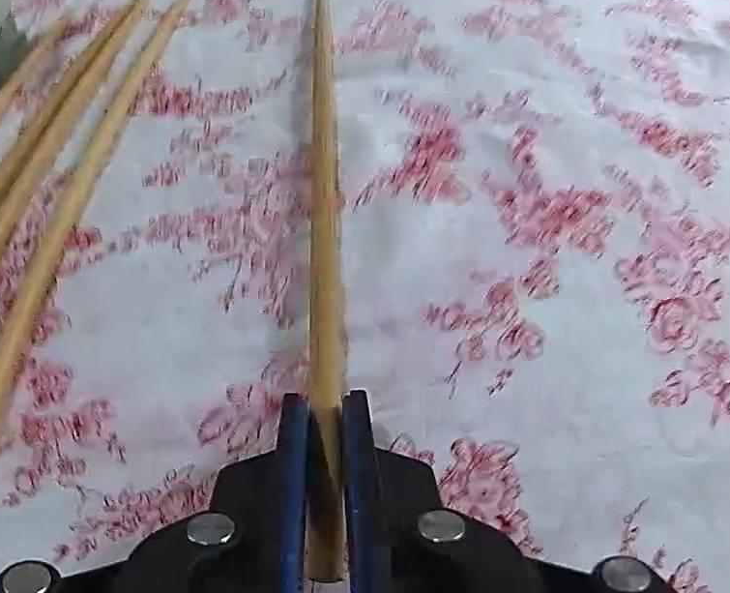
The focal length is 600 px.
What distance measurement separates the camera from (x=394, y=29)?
0.25 metres

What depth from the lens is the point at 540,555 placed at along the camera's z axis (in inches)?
4.66

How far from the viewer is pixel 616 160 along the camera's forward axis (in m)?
0.20

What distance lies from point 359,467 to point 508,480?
48 mm

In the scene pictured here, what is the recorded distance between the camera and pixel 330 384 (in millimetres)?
137

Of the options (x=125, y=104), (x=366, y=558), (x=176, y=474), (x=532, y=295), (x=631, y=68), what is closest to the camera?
(x=366, y=558)

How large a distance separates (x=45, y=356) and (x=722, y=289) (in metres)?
0.20

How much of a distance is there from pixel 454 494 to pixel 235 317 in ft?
0.23

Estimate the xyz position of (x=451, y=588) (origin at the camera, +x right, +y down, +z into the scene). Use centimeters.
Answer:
(1.2, 3.9, 7.3)

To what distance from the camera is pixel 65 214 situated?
0.562 feet

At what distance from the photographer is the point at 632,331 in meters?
0.15

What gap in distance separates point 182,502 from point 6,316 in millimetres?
80

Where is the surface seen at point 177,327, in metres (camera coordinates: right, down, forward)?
(-0.049, 0.008, 0.152)

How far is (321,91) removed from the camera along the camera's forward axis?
20.9cm

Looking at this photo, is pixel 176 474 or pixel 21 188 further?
pixel 21 188

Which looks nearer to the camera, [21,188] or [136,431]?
[136,431]

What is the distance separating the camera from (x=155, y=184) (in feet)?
0.61

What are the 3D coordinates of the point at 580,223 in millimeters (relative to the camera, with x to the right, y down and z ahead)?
(67, -22, 176)

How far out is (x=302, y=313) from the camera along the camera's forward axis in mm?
155

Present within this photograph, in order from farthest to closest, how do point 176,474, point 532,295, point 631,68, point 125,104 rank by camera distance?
point 631,68 → point 125,104 → point 532,295 → point 176,474

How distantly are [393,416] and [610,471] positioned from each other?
0.178 feet

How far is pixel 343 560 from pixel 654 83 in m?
0.23

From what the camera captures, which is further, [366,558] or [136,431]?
[136,431]
